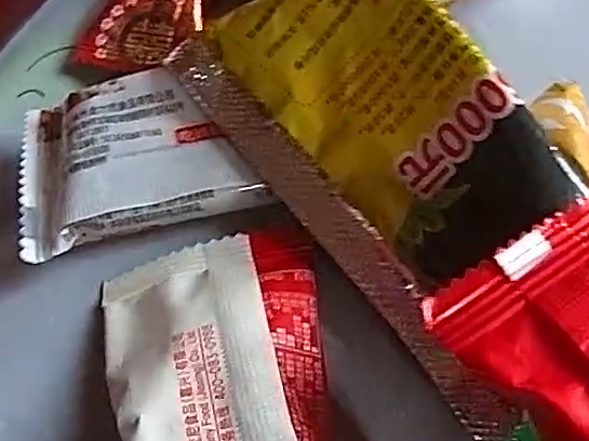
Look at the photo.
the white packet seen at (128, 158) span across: 0.049 meters
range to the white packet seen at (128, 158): 0.148 meters
